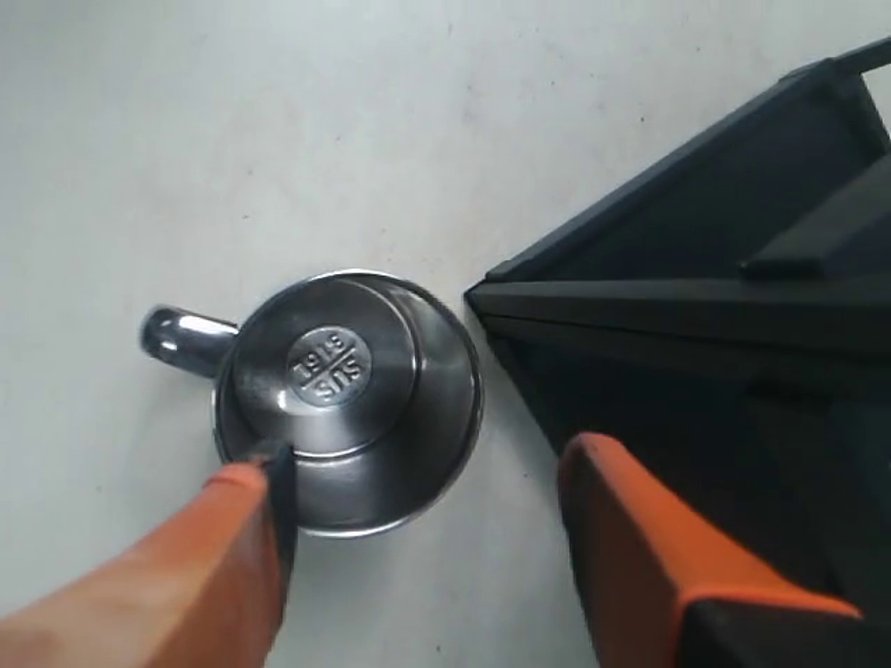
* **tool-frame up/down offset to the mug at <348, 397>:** 62mm down
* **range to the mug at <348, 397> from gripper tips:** 165mm
